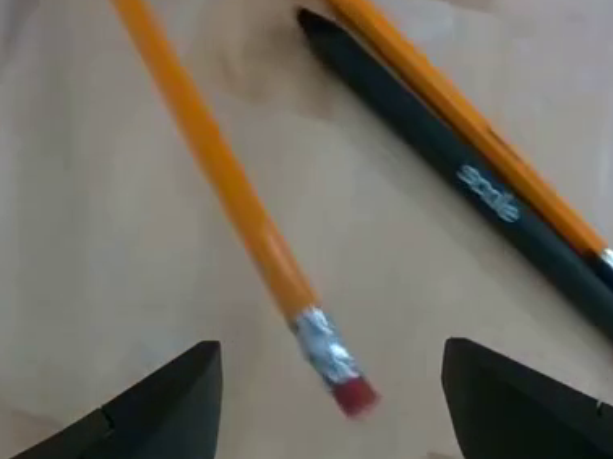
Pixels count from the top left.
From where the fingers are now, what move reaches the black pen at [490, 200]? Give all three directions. It's 4.2 cm right, 2.6 cm up and 4.3 cm forward.
